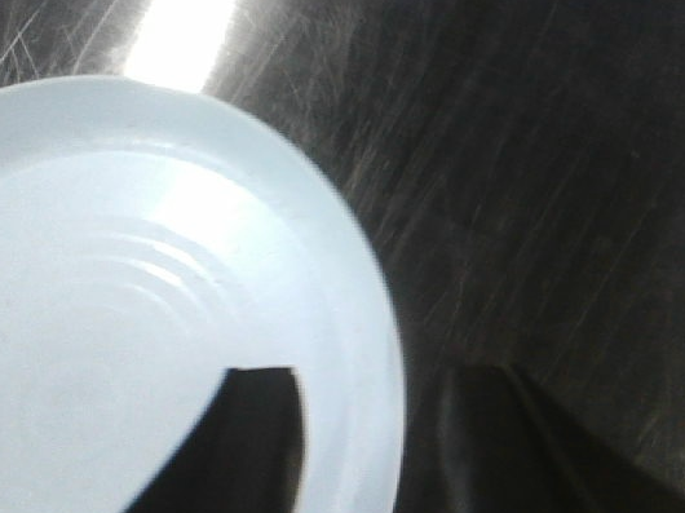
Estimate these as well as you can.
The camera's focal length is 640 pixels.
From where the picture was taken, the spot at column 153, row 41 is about 221 millimetres away.
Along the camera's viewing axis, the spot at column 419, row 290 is 196 millimetres out.
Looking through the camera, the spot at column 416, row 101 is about 209 millimetres away.
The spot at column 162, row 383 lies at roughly 195 millimetres from the camera.
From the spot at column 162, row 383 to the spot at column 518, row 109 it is 139 millimetres.
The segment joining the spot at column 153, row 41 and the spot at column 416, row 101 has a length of 92 millimetres.
